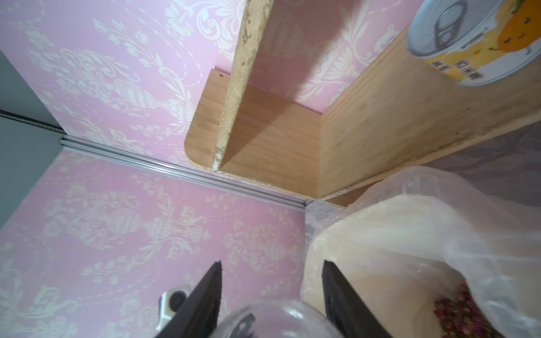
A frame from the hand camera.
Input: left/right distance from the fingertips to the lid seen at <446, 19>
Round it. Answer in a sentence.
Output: To be in line with the lid seen at <446, 19>, the fingertips should slide 14 cm right.
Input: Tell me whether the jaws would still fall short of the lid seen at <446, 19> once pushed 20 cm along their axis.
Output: no
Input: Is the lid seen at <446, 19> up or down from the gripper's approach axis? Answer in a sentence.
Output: In the gripper's frame, pointing straight at the lid seen at <446, 19> requires the gripper to move up.
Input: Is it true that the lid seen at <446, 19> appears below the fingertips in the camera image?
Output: No.
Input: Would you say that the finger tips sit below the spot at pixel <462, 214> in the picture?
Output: Yes.
